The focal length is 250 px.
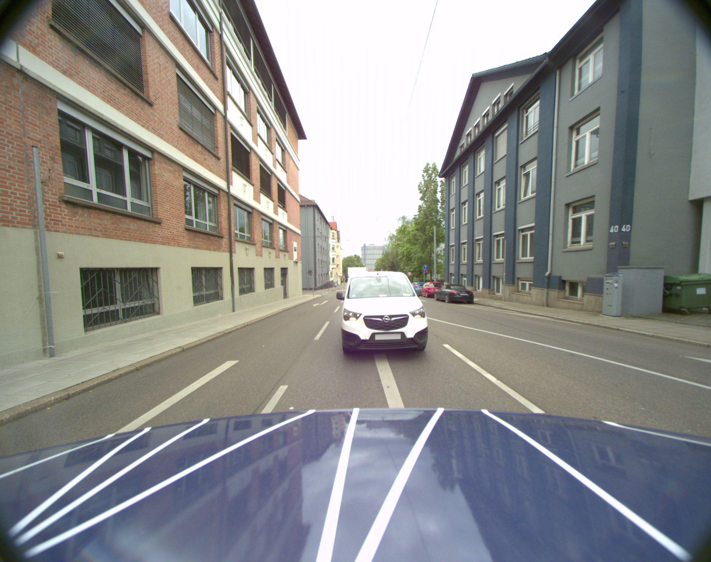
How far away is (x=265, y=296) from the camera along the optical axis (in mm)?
17487

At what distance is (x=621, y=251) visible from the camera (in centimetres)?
981

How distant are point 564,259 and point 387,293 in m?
11.5

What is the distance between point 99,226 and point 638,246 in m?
18.0

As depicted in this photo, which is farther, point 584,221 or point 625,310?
point 584,221

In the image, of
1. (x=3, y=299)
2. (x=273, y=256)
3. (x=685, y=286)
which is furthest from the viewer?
(x=273, y=256)

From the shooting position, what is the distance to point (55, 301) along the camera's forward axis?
539 centimetres

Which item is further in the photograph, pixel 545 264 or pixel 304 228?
pixel 304 228

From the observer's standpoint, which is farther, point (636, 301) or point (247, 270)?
point (247, 270)

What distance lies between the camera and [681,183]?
973 cm

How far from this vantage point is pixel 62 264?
5.49m

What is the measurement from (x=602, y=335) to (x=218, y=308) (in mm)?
14622

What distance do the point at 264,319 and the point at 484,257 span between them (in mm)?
17454

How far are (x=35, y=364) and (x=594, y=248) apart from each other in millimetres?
18359

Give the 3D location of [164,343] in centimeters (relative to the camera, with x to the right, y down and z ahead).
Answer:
(-537, 167, 697)

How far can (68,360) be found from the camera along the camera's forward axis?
543cm

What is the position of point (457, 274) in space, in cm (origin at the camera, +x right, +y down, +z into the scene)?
(1041, -99, 2571)

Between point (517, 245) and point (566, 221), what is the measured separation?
3.79 m

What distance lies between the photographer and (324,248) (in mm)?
50375

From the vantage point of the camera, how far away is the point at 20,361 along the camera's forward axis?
477 cm

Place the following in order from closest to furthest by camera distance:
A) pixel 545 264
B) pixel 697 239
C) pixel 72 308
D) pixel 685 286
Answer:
pixel 72 308, pixel 685 286, pixel 697 239, pixel 545 264

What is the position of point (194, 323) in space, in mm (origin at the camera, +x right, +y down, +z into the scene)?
(-6403, 1558, 9852)

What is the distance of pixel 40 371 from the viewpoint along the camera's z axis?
4.80 meters
